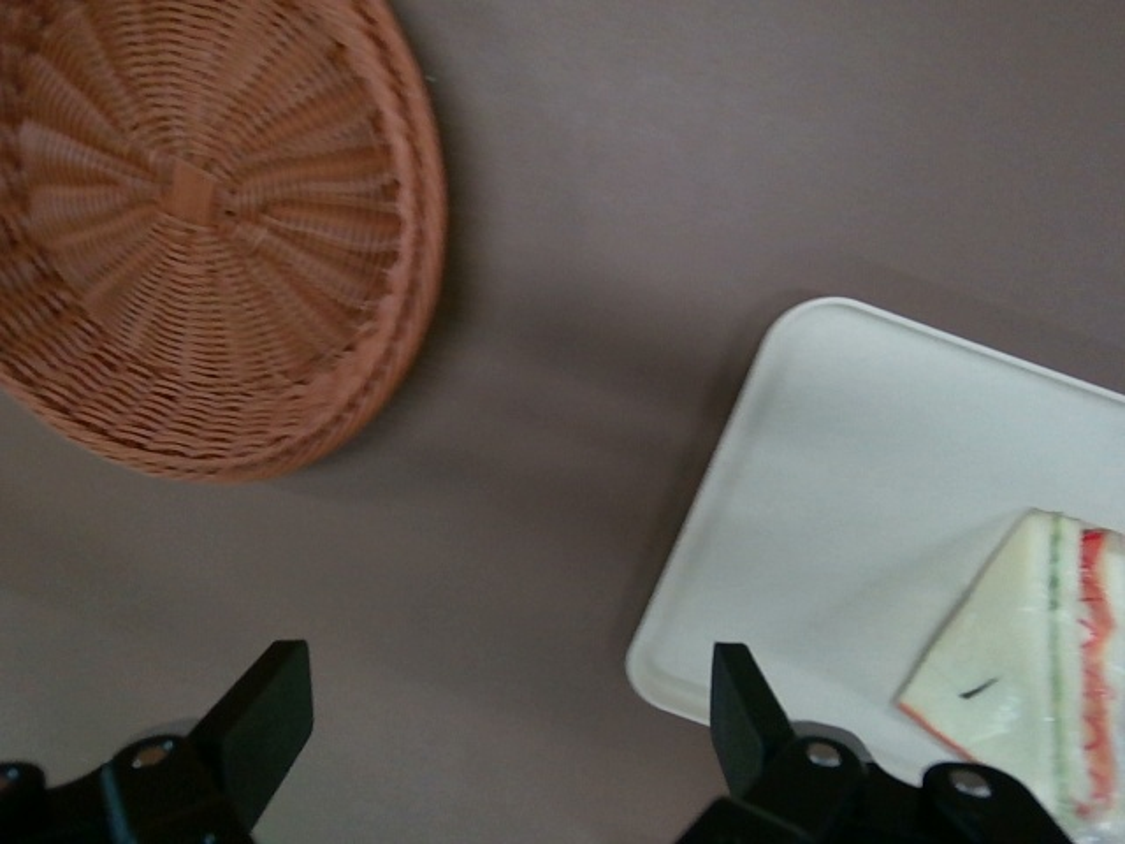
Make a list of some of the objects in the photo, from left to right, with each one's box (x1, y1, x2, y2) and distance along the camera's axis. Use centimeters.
1. brown wicker basket: [0, 0, 445, 480], 36.4 cm
2. white tray: [628, 299, 1125, 782], 36.1 cm
3. wrapped sandwich: [898, 512, 1125, 840], 37.1 cm

